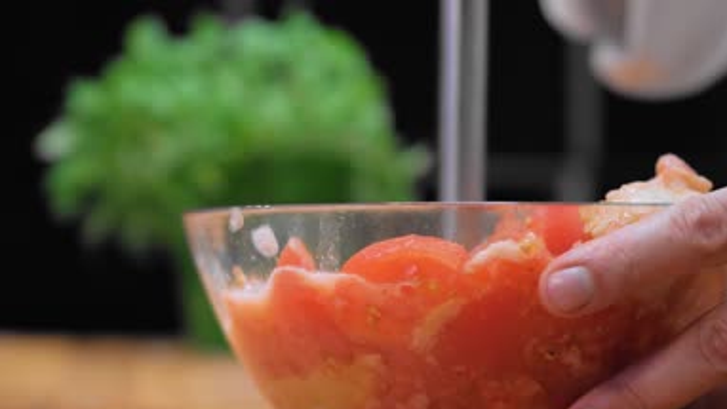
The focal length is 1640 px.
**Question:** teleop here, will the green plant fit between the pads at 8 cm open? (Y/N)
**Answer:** N

